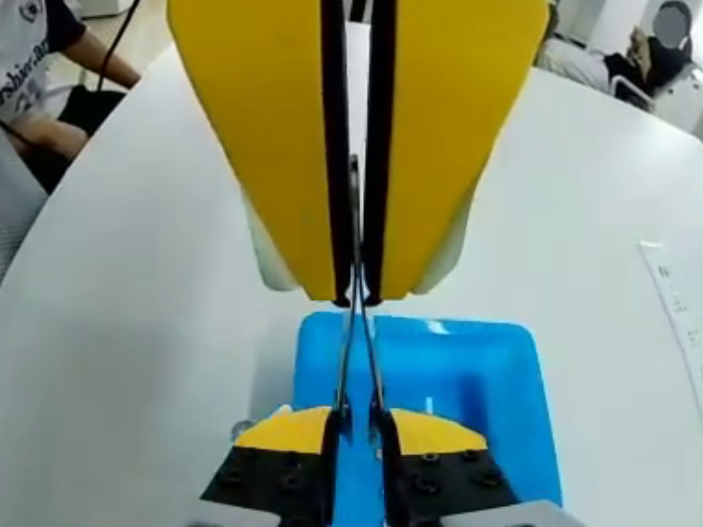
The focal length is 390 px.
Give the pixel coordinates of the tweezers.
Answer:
[357, 310]

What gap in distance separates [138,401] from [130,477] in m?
0.044

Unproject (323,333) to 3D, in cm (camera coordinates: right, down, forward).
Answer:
(-1.3, 3.2, 18.0)

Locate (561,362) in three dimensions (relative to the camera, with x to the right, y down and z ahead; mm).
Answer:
(148, 73, 245)

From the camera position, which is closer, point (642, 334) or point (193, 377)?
point (193, 377)

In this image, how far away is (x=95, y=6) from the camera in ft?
7.089

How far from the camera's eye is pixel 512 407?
189mm

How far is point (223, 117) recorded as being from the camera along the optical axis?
0.151 feet

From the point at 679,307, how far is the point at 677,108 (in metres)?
2.951

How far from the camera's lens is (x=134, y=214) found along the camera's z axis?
263 millimetres

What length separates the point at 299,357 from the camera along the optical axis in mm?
169

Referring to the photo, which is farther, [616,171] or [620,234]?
[616,171]

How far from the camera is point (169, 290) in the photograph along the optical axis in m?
0.232

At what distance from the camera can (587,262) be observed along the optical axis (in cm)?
31.3

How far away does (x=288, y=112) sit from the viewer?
0.150ft

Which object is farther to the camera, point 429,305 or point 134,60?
point 134,60

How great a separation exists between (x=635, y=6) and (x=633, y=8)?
0.104 feet

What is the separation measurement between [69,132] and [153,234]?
0.436 m
